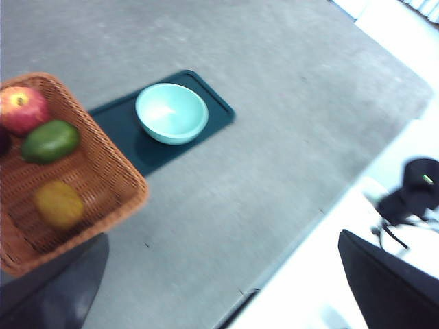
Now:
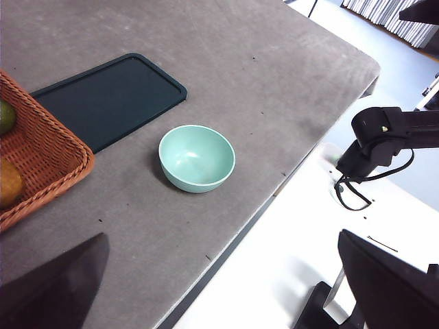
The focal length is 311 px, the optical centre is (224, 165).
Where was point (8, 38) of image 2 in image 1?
[71, 47]
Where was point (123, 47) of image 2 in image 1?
[177, 61]
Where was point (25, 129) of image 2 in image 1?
[86, 150]
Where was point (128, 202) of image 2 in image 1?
[173, 229]
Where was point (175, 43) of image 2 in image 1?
[228, 58]
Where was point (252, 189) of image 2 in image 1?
[289, 225]
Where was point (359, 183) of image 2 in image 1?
[396, 226]
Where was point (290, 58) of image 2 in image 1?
[341, 80]
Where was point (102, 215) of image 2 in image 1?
[149, 240]
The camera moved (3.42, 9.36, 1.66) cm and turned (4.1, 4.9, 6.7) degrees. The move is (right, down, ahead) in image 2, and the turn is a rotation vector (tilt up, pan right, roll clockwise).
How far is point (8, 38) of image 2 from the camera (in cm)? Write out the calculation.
Same point in image 1: (71, 47)
Lens distortion: small
Without the rotation = (71, 47) rotated by (-4.1, -4.9, -6.7) degrees = (28, 87)
Disparity in y = 87 - 38 = 49 px
Pixels from centre = 87 - 165 = -78 px
Depth = (focal length × move down - pixels from centre × move ahead) / disparity = (311 × 9.36 - (-78) × 1.66) / 49 = (2910.96 - (-129.48)) / 49 = 3040.44 / 49 = 62.0 cm
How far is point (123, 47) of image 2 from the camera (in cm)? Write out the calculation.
Same point in image 1: (177, 61)
Lens distortion: small
Without the rotation = (177, 61) rotated by (-4.1, -4.9, -6.7) degrees = (140, 91)
Disparity in y = 91 - 47 = 44 px
Pixels from centre = 91 - 165 = -74 px
Depth = (focal length × move down - pixels from centre × move ahead) / disparity = (311 × 9.36 - (-74) × 1.66) / 44 = (2910.96 - (-122.84)) / 44 = 3033.8 / 44 = 69.0 cm
